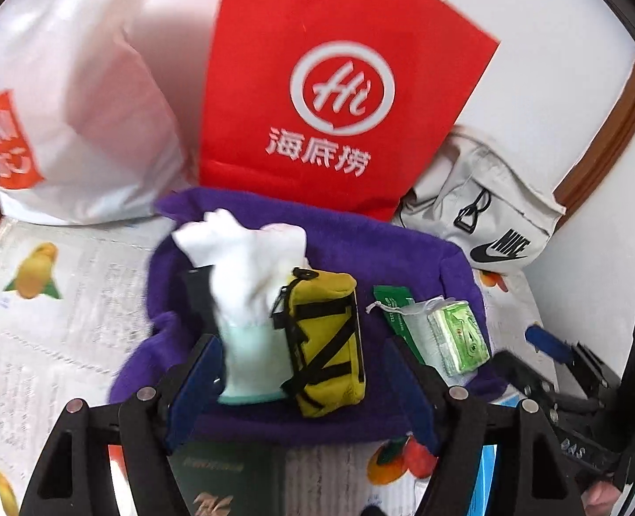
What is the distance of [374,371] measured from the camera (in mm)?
224

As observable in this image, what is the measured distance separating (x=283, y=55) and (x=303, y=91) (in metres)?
0.035

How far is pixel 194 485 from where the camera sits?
12.0 cm

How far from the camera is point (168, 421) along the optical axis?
5.8cm

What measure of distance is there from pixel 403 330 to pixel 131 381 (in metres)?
0.234

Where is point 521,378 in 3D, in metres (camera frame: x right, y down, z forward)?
(0.133, 0.075, 0.125)

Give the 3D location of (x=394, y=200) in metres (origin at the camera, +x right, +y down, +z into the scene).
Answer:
(0.086, -0.064, 0.291)

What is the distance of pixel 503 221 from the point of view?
0.304 metres

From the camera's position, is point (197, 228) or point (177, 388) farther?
point (197, 228)

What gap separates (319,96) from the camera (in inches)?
7.52

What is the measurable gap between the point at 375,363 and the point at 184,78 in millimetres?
373

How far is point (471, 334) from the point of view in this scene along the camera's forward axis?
0.244 meters

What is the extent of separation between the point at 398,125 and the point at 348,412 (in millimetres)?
248

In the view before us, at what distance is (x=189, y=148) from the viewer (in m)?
0.249

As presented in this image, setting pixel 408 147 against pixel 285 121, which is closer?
pixel 285 121

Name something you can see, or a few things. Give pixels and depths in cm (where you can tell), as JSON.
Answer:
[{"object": "grey Nike bag", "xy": [497, 209], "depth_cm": 29.6}, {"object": "white plastic bag", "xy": [65, 107]}, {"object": "dark green booklet", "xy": [224, 491], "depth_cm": 12.6}, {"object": "fruit-print tablecloth", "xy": [43, 315]}, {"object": "pale green cuff", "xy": [254, 362], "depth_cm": 17.6}, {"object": "purple fleece basket", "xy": [431, 262], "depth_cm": 31.4}]

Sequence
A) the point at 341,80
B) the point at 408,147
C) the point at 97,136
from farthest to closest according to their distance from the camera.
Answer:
1. the point at 408,147
2. the point at 341,80
3. the point at 97,136

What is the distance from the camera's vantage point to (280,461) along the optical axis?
157mm
